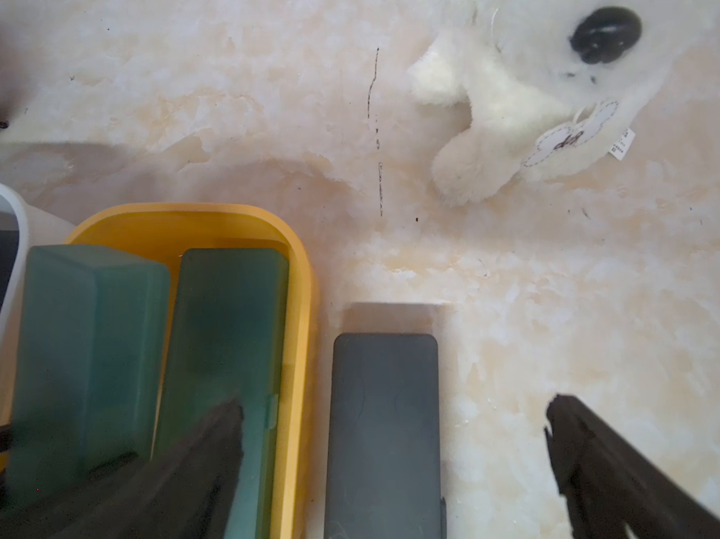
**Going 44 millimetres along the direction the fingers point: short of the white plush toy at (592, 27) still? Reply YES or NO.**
YES

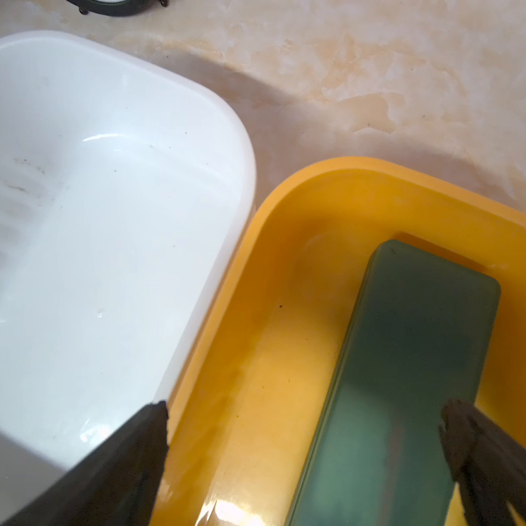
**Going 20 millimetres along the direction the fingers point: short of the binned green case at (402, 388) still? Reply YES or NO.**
YES

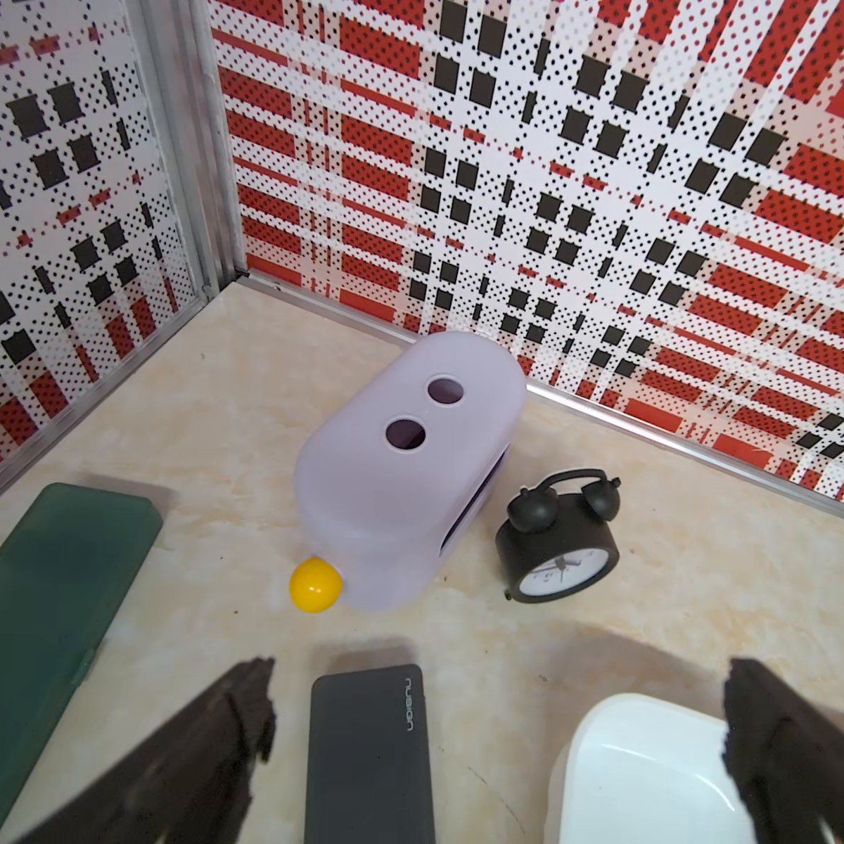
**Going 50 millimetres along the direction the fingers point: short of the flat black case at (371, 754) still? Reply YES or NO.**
YES

